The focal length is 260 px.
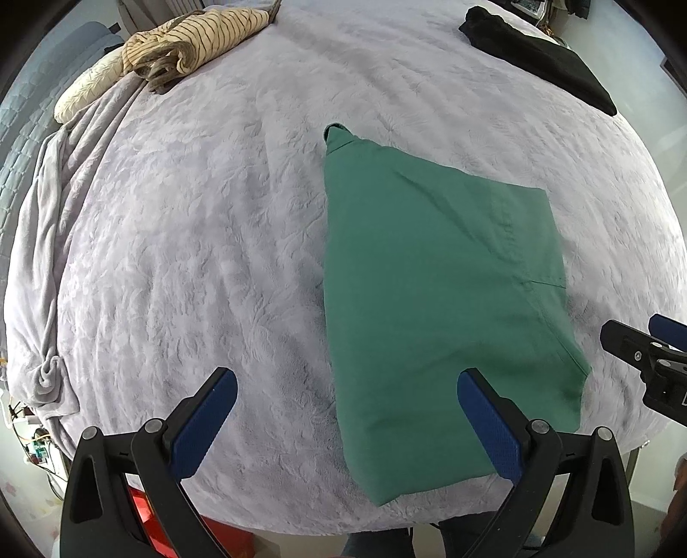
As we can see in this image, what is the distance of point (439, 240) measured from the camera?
0.753 feet

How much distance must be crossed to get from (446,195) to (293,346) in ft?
0.725

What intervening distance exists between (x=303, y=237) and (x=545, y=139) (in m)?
0.437

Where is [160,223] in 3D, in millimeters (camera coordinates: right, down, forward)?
(-287, -99, 330)

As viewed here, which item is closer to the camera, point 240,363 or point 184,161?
point 240,363

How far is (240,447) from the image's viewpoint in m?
0.243

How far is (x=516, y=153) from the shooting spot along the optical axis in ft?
0.971

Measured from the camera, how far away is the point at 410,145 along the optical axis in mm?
314

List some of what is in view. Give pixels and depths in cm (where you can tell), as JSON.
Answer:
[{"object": "grey blanket", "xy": [47, 240]}, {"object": "striped beige garment", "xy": [193, 38]}, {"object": "green garment", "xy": [437, 300], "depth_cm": 21.5}, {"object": "black garment", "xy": [541, 56]}, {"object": "pale lilac textured cover", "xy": [193, 223], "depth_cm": 32.2}]

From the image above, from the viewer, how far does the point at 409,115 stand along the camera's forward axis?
326 mm

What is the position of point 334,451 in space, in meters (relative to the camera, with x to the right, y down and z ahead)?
(-0.010, 0.171, 0.234)

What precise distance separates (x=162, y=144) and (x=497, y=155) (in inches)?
23.54

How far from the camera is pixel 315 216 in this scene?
306 mm

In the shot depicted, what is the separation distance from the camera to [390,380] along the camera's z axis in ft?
0.642

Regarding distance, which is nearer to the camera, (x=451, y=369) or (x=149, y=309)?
(x=451, y=369)

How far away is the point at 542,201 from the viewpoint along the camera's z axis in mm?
235

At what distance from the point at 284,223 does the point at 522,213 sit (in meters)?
0.280
